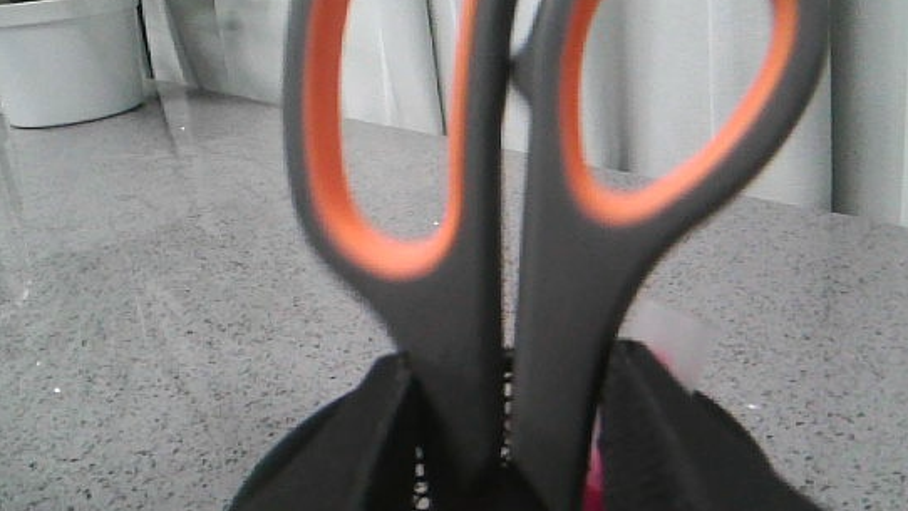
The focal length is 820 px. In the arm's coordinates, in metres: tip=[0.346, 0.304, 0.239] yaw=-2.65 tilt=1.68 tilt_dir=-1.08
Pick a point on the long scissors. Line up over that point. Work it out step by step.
Long scissors: pixel (540, 237)
Where the gripper would land: (517, 408)
Gap right in the picture ≈ 0.005 m
Gap up in the picture ≈ -0.010 m (as if seen from straight overhead; perspective puts the point's pixel above the landing spot)
Picture right, in the arm's axes = (cos(yaw), sin(yaw)) = (cos(-2.65), sin(-2.65)) = (-0.882, -0.472)
Picture up, in the arm's axes = (-sin(yaw), cos(yaw)) = (0.472, -0.882)
Move = gap right × picture right + gap up × picture up = 0.005 × (-0.882, -0.472) + (-0.010) × (0.472, -0.882) = (-0.009, 0.006) m
Target = tip + move = (0.346, 0.304) + (-0.009, 0.006) = (0.337, 0.310) m
Distance to move = √((-0.009)² + 0.006²) = 0.011 m
Lined up to begin with (within 0.02 m)? 0.011 < 0.02, so yes
